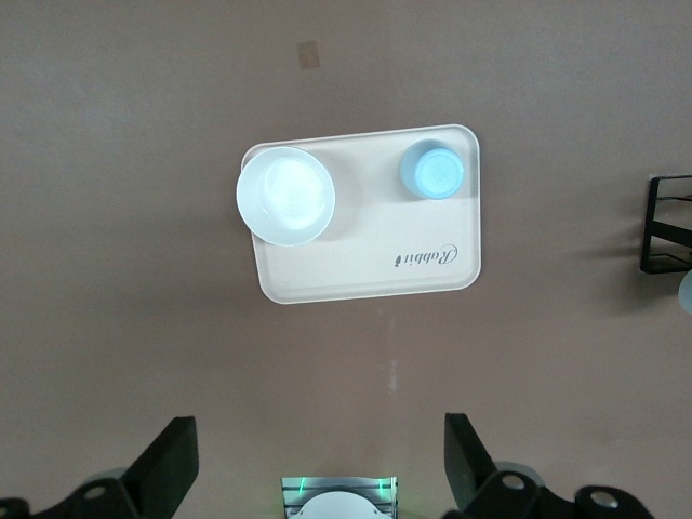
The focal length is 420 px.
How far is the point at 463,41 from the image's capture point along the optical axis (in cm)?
50.5

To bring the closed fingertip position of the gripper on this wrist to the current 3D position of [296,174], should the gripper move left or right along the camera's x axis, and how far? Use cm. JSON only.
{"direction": "left", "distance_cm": 5.7}

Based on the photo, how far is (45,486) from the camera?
2.343ft

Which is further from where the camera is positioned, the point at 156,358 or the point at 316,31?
the point at 156,358

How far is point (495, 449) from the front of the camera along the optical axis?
0.67 meters

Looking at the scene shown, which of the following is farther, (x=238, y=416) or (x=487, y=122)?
(x=238, y=416)

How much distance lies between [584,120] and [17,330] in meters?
0.86

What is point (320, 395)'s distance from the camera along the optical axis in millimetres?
649

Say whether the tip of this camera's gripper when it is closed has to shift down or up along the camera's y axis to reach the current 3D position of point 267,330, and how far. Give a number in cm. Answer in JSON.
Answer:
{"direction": "down", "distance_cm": 3.5}

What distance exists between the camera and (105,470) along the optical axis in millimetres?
702

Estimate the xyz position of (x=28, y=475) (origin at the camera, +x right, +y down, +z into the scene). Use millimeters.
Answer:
(-545, 359, 708)

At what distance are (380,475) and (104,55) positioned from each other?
0.73m

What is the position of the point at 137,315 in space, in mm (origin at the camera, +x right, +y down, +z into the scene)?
(-314, 76, 618)

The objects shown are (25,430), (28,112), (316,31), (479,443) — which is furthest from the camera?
(25,430)

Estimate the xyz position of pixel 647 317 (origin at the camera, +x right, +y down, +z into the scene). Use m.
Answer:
(0.429, 0.077, 0.598)

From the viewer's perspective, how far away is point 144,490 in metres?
0.11

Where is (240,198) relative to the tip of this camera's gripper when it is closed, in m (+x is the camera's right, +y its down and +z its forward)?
(-0.122, -0.143, 0.347)

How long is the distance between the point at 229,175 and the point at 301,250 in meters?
0.14

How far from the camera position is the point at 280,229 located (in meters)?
0.55

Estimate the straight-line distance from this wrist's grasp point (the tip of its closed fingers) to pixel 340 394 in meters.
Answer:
0.50

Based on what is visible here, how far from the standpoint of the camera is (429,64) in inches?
20.21

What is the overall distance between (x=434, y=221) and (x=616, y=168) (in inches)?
9.65

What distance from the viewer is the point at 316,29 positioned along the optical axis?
50.5cm

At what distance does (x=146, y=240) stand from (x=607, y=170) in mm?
629

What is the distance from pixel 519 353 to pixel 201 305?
47.4 cm

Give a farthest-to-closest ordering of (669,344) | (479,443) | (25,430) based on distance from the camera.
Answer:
1. (25,430)
2. (669,344)
3. (479,443)

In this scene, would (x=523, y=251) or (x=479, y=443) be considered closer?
(x=479, y=443)
